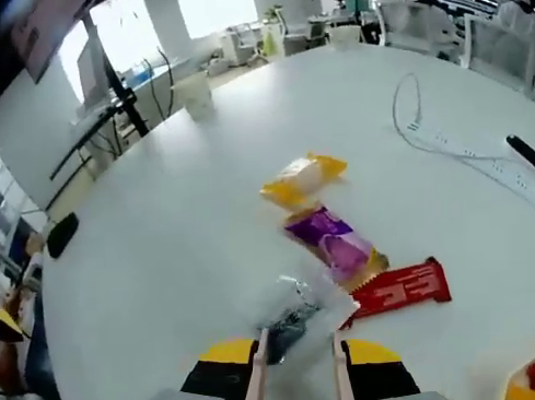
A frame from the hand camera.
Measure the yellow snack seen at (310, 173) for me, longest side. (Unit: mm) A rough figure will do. 70
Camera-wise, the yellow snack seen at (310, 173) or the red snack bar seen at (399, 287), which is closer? red snack bar
